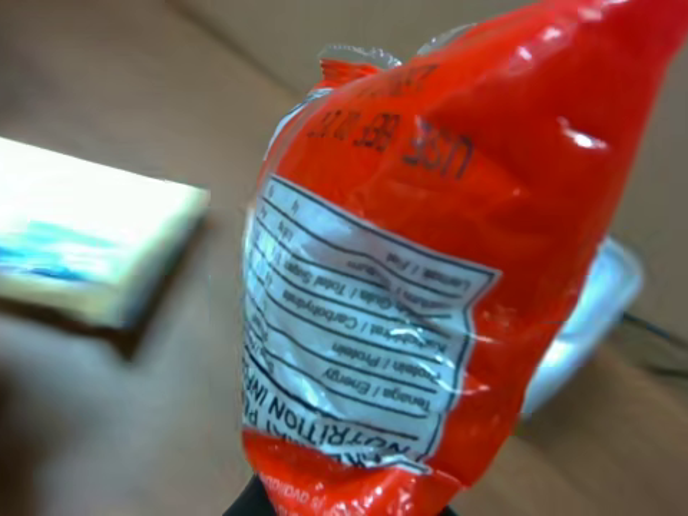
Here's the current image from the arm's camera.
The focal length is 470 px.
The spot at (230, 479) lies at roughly 9.4 inches from the camera.
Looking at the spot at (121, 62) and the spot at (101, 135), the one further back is the spot at (121, 62).
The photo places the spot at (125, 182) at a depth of 12.5 inches.
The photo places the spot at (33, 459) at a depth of 8.7 inches.
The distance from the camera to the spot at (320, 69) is 18.7 inches.
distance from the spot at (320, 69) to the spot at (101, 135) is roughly 8.6 inches
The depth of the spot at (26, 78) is 16.4 inches.
